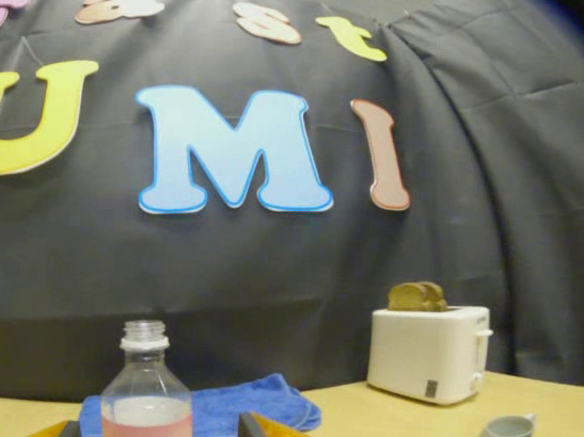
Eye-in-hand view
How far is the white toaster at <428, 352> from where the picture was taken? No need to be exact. 52 centimetres
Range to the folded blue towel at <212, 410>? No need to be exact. 43 centimetres
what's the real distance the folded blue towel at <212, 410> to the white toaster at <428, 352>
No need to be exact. 38 centimetres
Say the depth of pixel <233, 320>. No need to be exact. 57 centimetres
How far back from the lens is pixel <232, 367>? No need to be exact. 56 centimetres
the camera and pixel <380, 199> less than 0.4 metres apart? nope
